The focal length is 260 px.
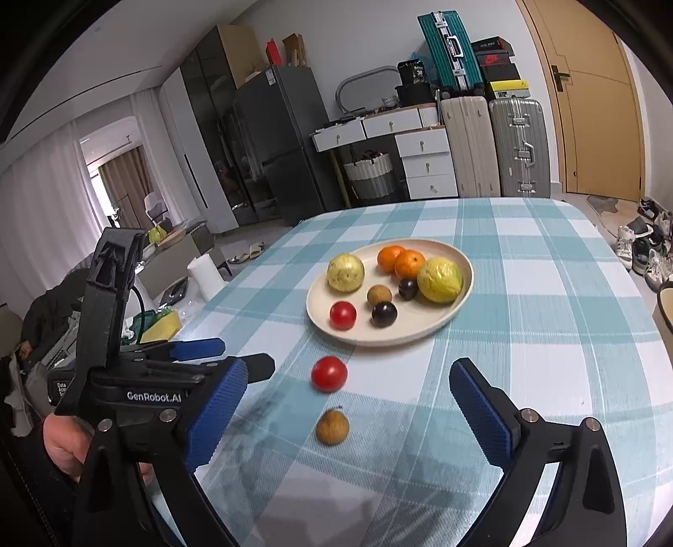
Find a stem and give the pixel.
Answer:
(338, 408)

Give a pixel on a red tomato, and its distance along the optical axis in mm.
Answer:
(329, 373), 225 mm

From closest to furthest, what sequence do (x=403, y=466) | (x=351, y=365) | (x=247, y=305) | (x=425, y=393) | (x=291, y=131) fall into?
(x=403, y=466)
(x=425, y=393)
(x=351, y=365)
(x=247, y=305)
(x=291, y=131)

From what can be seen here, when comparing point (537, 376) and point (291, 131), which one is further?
point (291, 131)

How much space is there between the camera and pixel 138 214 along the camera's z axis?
10.873 feet

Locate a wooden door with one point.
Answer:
[589, 105]

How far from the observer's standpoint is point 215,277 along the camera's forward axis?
2.287 feet

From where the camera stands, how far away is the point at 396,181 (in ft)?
6.131

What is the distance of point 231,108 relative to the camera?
1.998 m

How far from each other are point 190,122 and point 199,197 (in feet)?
3.544

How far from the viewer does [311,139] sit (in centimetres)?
187.6

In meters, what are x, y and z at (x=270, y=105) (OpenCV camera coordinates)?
(-0.659, -1.564, 1.687)

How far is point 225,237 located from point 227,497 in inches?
136.61

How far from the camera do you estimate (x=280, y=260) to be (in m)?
0.524

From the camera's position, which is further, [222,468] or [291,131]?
[291,131]

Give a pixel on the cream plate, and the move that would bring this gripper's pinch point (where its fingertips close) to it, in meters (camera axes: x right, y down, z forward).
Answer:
(421,333), offset (0.067, 0.002, 0.103)

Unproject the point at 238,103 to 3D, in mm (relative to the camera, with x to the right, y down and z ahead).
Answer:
(-1034, -1767, 1794)

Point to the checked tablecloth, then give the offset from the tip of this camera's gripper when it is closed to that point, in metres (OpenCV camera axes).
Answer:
[547, 295], offset (0.230, -0.032, 0.106)

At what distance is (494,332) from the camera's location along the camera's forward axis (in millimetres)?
229

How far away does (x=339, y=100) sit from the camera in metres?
1.859

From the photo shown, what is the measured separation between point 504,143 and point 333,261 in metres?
1.602

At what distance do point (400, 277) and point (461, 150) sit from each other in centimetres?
156.2
